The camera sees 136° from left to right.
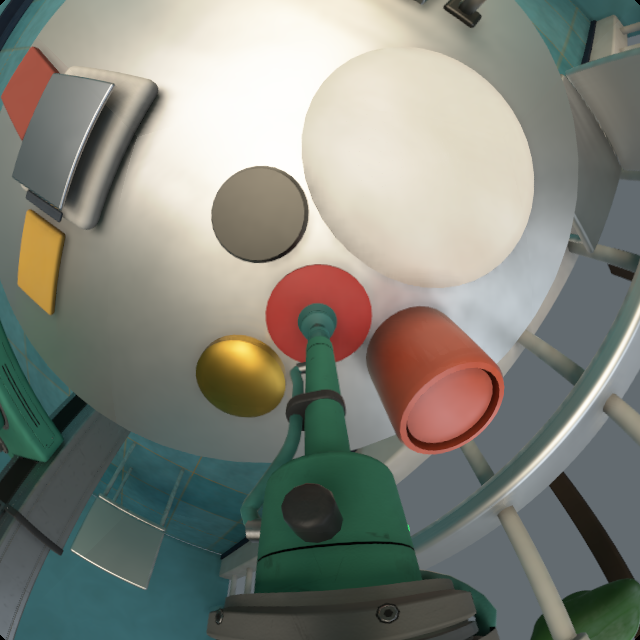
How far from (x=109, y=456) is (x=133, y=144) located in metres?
0.64

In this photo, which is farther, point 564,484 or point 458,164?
point 564,484

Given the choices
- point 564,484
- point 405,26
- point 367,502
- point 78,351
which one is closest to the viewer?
point 367,502

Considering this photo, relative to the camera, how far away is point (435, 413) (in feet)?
0.64

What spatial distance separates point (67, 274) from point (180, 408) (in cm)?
23.1

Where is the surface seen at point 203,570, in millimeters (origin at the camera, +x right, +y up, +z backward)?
(-1199, -2579, -1743)

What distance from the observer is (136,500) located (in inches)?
63.94

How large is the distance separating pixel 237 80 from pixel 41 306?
0.37 m

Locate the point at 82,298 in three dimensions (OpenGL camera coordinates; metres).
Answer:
(-0.294, 0.027, -0.244)

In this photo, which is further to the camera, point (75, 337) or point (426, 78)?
point (75, 337)

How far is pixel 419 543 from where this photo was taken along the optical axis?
0.59 m

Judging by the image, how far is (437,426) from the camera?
0.20 meters

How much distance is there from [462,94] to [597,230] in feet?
2.60

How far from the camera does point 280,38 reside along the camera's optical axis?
6.26 inches

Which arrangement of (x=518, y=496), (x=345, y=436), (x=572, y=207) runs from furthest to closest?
1. (x=518, y=496)
2. (x=572, y=207)
3. (x=345, y=436)

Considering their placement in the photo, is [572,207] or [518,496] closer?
[572,207]

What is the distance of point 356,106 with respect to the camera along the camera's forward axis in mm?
181

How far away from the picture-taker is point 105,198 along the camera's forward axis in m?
0.20

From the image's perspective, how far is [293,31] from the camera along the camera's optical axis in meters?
0.16

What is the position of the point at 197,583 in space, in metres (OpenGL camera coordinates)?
(-1.221, -2.627, -1.571)

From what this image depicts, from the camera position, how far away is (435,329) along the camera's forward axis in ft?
0.71

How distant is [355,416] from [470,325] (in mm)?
175

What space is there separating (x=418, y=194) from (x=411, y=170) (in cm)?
2.3
